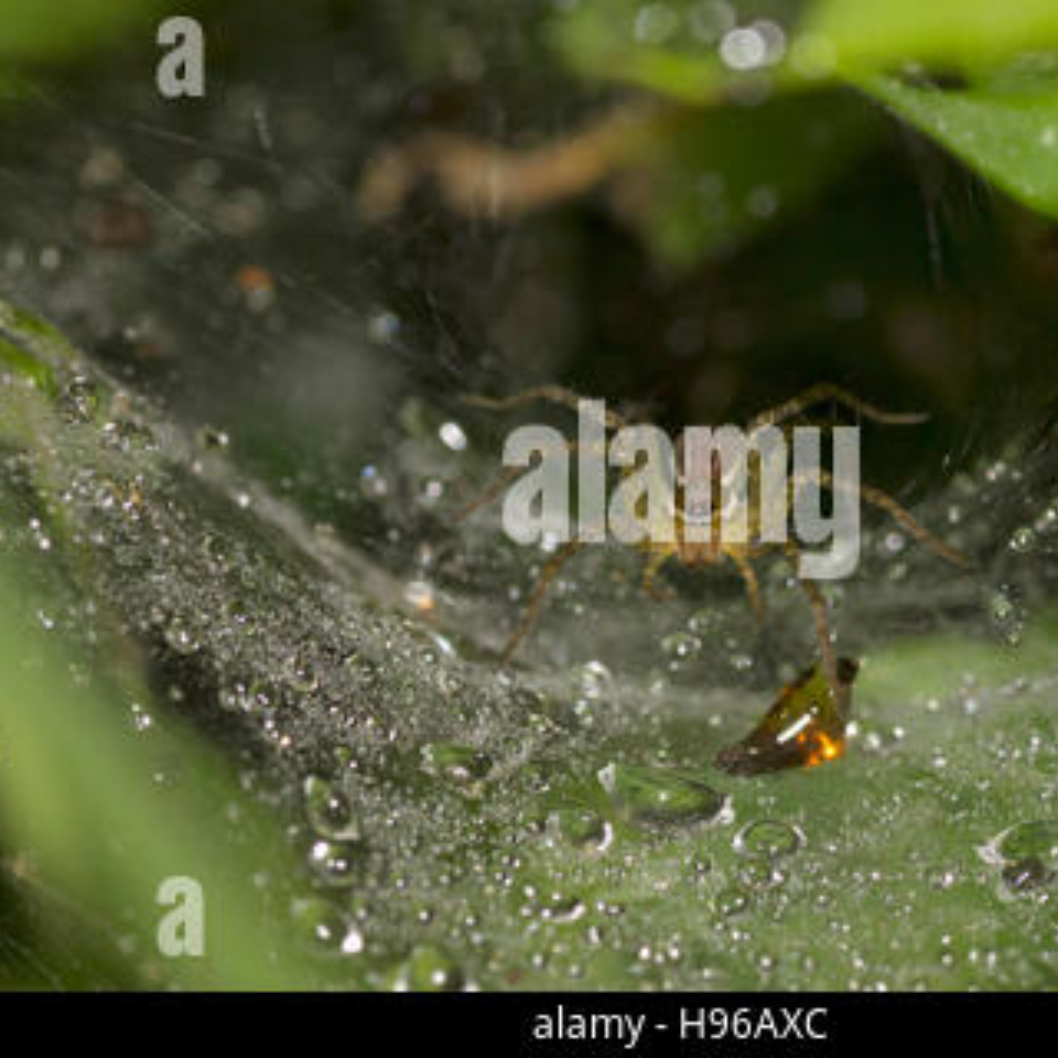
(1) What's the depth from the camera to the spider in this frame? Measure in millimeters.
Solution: Roughly 103 millimetres.
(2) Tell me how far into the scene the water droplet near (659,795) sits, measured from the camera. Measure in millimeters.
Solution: The depth is 86 millimetres.
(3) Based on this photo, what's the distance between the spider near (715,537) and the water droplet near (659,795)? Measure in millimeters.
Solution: About 20 millimetres apart.
